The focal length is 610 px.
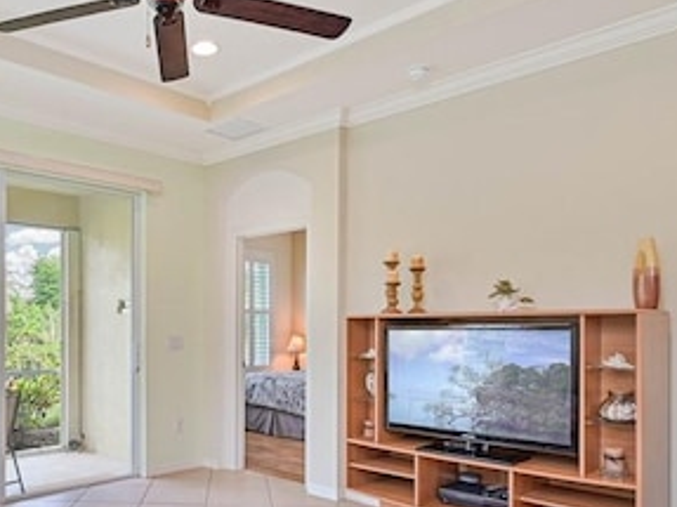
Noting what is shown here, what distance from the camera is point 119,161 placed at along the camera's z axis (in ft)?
15.4

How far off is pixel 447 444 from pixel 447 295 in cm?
95

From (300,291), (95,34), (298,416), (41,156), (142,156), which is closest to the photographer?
(95,34)

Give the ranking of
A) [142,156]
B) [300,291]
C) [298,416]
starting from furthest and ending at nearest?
[300,291] > [298,416] > [142,156]

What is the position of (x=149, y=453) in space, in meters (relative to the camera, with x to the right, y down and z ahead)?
(-1.54, 1.64, 4.67)

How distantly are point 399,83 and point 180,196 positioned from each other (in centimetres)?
204

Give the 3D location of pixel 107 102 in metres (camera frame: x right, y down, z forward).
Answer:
(-1.55, -1.00, 4.01)

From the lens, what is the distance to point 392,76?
403 centimetres

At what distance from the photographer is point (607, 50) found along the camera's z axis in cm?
380

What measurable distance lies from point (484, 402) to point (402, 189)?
1.56m

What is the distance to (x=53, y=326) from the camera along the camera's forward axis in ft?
14.3

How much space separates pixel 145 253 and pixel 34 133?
4.11 ft

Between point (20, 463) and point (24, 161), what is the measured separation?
2.25m

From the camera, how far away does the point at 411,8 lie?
3.66m

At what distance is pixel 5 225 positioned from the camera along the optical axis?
3975mm

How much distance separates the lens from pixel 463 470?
12.2 feet

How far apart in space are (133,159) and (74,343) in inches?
61.0

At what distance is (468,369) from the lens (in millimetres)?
3578

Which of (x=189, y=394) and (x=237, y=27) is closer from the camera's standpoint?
(x=237, y=27)

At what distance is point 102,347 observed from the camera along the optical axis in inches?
186

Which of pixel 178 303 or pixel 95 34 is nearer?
pixel 95 34

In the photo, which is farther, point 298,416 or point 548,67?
point 298,416

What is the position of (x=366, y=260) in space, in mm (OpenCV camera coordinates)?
(148, 72, 4534)
